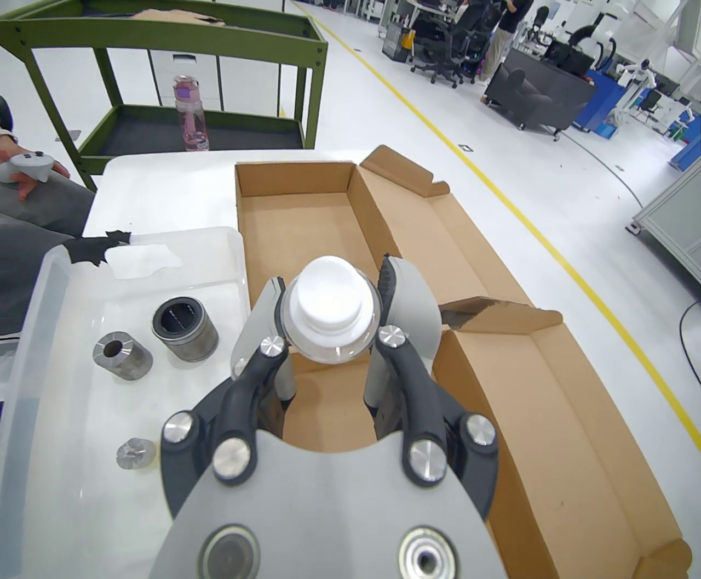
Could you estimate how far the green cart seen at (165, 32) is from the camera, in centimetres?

about 49.6 centimetres

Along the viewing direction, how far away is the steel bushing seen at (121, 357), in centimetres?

about 25.4 centimetres

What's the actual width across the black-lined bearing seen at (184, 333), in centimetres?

about 5.0 centimetres

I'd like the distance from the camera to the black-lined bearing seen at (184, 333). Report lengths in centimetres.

about 25.9 centimetres

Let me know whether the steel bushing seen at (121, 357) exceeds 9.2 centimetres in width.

nope

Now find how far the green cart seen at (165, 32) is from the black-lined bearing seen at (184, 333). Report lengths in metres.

about 0.649 metres

